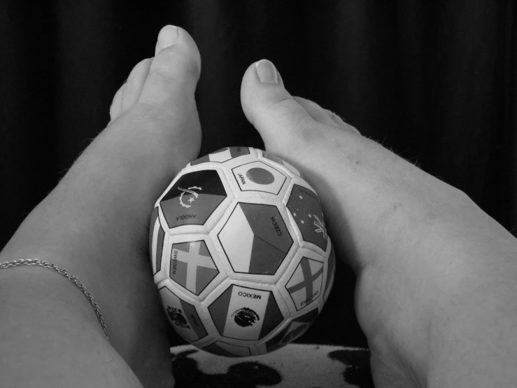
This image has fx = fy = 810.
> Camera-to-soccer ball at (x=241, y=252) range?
approximately 19.4in
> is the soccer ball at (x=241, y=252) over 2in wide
yes
